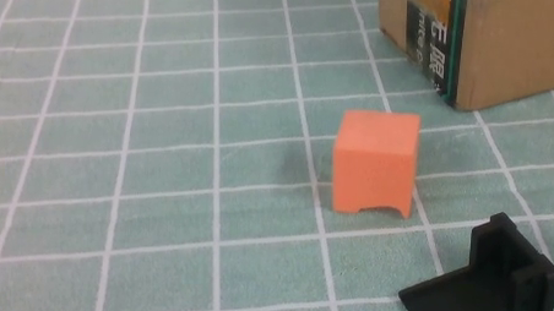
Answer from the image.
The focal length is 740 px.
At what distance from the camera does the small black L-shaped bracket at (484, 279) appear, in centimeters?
30.9 cm.

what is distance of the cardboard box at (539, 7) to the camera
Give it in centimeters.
38.3 cm.

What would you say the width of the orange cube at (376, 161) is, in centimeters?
3.6 cm.

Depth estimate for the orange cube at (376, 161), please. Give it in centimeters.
32.9 cm.

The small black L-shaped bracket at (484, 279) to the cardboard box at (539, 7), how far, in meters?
0.160 m.

